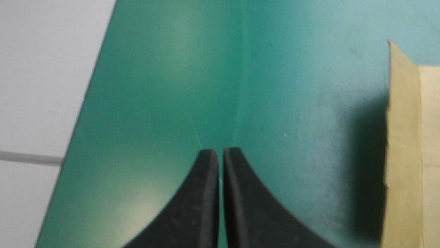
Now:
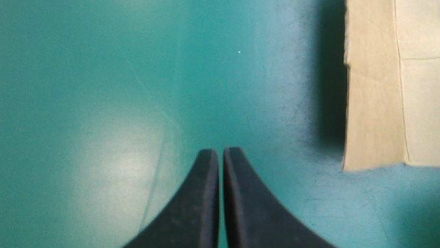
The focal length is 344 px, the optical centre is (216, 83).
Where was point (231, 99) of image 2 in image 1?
[275, 172]
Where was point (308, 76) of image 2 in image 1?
[342, 163]
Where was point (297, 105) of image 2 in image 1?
[330, 186]
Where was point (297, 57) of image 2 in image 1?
[334, 146]
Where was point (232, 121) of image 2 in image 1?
[274, 190]
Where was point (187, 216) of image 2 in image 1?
on the gripper
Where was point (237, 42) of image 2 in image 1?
[285, 125]
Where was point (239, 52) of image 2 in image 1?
[286, 133]
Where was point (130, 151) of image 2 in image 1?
hidden
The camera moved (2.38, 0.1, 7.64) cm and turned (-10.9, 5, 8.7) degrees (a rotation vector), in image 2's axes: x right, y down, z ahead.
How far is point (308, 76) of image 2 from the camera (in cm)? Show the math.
Same point in image 1: (342, 163)
Lens distortion: small
Corrected for the turn = (342, 163) rotated by (10.9, -5, -8.7) degrees = (312, 78)
Disparity in x = 312 - 308 = 4 px, too small to triangulate
Depth ~ 28.2 cm
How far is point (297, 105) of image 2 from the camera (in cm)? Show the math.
Same point in image 1: (330, 186)
Lens distortion: small
Corrected for the turn = (330, 186) rotated by (10.9, -5, -8.7) degrees = (303, 101)
Disparity in x = 303 - 297 = 6 px, too small to triangulate
Depth ~ 28.1 cm
